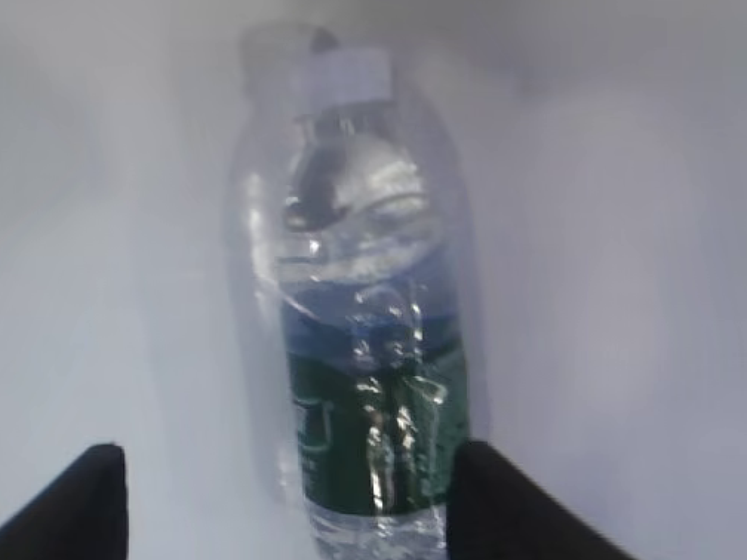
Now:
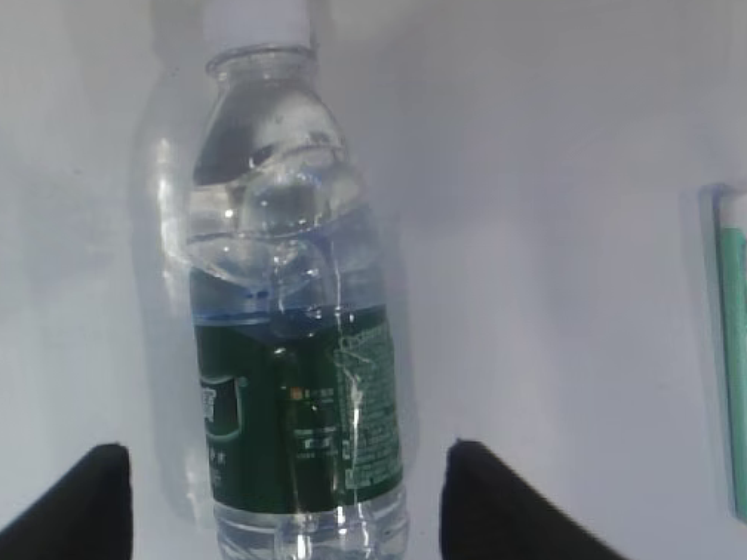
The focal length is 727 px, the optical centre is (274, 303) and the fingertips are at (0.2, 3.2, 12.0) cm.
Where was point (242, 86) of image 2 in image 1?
[326, 140]
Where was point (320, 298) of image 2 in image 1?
[400, 334]
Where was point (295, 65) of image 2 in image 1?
[376, 116]
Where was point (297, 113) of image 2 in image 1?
[377, 165]
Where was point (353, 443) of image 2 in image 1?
[429, 457]
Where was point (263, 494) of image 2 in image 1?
[348, 499]
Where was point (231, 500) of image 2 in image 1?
[321, 500]
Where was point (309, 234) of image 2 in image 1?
[388, 278]
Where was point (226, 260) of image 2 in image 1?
[313, 301]
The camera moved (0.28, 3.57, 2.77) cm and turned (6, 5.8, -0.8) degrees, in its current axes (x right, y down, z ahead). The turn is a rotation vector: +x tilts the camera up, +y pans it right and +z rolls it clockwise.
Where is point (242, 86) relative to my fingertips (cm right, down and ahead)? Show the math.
Match in image 1: (326, 140)
Lens distortion: small
Without the rotation = (326, 140) rotated by (-6, -5.8, 0.8) degrees = (254, 219)
Parallax in y = 219 - 86 = 133 px
Pixels from centre = 219 - 303 = -84 px
Depth = (focal length * move down - pixels from centre * move ahead) / parallax = (727 * 3.57 - (-84) * 2.77) / 133 = (2595.39 - (-232.68)) / 133 = 2828.07 / 133 = 21.3 cm
Right of the camera = (x - centre x) * depth / focal length = (242 - 274) * 21.3 / 727 = -0.9 cm
Down from the camera = (y - centre y) * depth / focal length = (86 - 303) * 21.3 / 727 = -6.4 cm
From the fingertips = (right, down, depth) - fingertips = (-0.9, -6.4, 21.3) - (0.2, 3.2, 12.0) = (-1.1, -9.6, 9.3) cm
Would closing now pinch that exact spot? no
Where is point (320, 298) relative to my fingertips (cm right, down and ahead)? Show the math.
Match in image 1: (400, 334)
Lens distortion: small
Without the rotation = (400, 334) rotated by (-6, -5.8, 0.8) degrees = (325, 411)
Parallax in y = 411 - 298 = 113 px
Pixels from centre = 411 - 303 = 108 px
Depth = (focal length * move down - pixels from centre * move ahead) / parallax = (727 * 3.57 - 108 * 2.77) / 113 = (2595.39 - 299.16) / 113 = 2296.23 / 113 = 20.3 cm
Right of the camera = (x - centre x) * depth / focal length = (320 - 274) * 20.3 / 727 = 1.3 cm
Down from the camera = (y - centre y) * depth / focal length = (298 - 303) * 20.3 / 727 = -0.1 cm
From the fingertips = (right, down, depth) - fingertips = (1.3, -0.1, 20.3) - (0.2, 3.2, 12.0) = (1.1, -3.3, 8.3) cm
Would closing now pinch that exact spot? no
